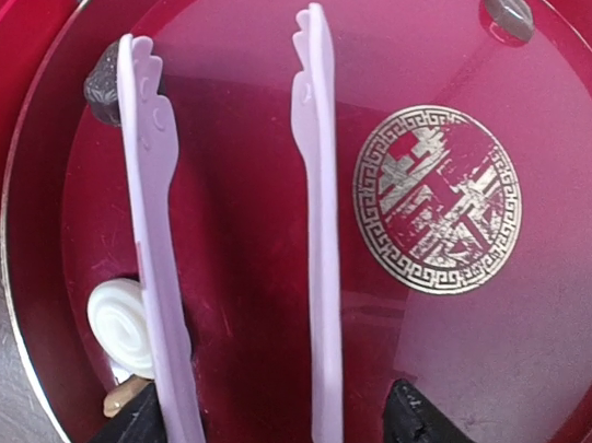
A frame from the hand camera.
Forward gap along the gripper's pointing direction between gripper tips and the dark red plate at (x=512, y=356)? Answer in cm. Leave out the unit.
1.7
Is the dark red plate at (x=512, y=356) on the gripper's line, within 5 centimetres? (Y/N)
N
